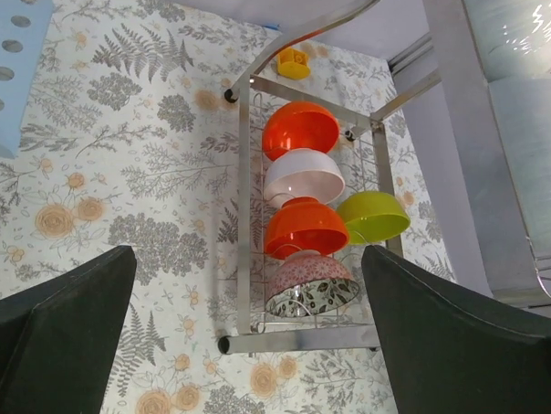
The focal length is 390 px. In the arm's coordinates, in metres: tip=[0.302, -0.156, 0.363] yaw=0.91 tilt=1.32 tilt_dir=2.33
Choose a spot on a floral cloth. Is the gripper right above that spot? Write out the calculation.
Floral cloth: at (121, 174)
Going straight down, the gripper lands at: (85, 325)
Gap right in the image: about 0.013 m
Gap up in the image: about 0.186 m
Image right, in the arm's axes = (cos(yaw), sin(yaw)) = (cos(0.91), sin(0.91)) = (0.614, 0.790)
Image up, in the arm's axes = (-sin(yaw), cos(yaw)) = (-0.790, 0.614)
Move = gap right * image right + gap up * image up = 0.013 * (0.614, 0.790) + 0.186 * (-0.790, 0.614) = (-0.139, 0.124) m
New position = tip + move = (0.302, -0.156) + (-0.139, 0.124) = (0.163, -0.032) m
Length of the move = sqrt((-0.139)^2 + 0.124^2) = 0.186 m
Lined up (within 0.02 m)? 0.186 >= 0.02, so no
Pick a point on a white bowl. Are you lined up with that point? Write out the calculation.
White bowl: at (304, 174)
Going straight down, the gripper lands at: (85, 325)
Gap right in the image: about 0.211 m
Gap up in the image: about 0.186 m
Image right, in the arm's axes = (cos(yaw), sin(yaw)) = (cos(0.91), sin(0.91)) = (0.614, 0.790)
Image up, in the arm's axes = (-sin(yaw), cos(yaw)) = (-0.790, 0.614)
Move = gap right * image right + gap up * image up = 0.211 * (0.614, 0.790) + 0.186 * (-0.790, 0.614) = (-0.017, 0.281) m
New position = tip + move = (0.302, -0.156) + (-0.017, 0.281) = (0.285, 0.125) m
Length of the move = sqrt((-0.017)^2 + 0.281^2) = 0.282 m
Lined up (within 0.02 m)? 0.282 >= 0.02, so no
